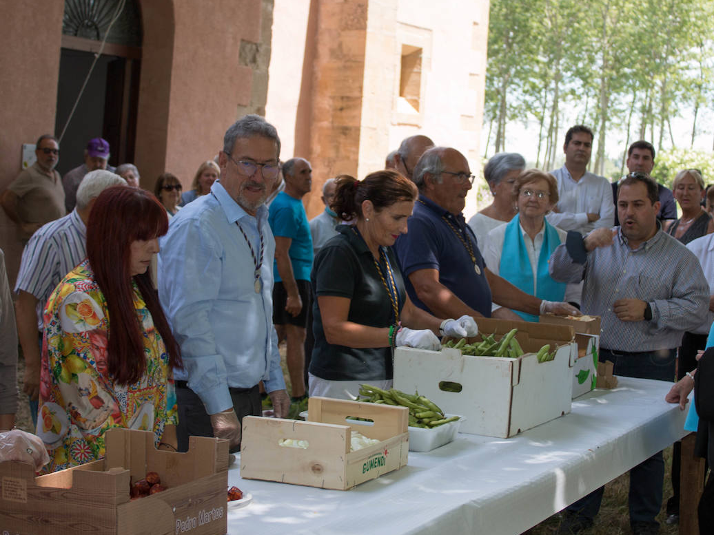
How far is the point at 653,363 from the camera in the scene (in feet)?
15.2

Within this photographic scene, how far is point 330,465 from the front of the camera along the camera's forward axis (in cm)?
243

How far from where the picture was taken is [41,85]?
785 cm

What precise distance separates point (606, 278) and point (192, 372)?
99.6 inches

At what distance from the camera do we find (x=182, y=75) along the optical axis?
29.9ft

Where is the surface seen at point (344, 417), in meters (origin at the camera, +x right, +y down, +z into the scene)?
(-0.04, 0.47, 2.81)

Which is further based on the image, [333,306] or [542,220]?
[542,220]

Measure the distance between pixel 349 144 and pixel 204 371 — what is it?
10546mm

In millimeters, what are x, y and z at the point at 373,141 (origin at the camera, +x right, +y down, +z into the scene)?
(257, -1903, 13461)

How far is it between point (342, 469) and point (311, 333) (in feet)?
15.2

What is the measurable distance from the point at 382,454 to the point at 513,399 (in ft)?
2.31

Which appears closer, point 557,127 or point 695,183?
point 695,183

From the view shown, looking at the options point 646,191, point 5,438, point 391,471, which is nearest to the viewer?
point 5,438

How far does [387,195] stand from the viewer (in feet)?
11.2

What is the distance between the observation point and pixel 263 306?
131 inches

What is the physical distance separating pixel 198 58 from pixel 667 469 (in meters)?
6.02

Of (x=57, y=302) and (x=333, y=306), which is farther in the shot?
(x=333, y=306)

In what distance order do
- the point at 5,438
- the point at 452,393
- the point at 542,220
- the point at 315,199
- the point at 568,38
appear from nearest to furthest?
the point at 5,438, the point at 452,393, the point at 542,220, the point at 315,199, the point at 568,38

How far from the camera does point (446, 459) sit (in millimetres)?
2775

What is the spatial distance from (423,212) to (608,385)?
1.21m

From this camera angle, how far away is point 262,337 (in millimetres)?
3321

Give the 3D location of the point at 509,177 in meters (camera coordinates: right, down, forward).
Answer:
(0.97, -0.57, 5.62)

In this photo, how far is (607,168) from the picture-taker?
51.5m
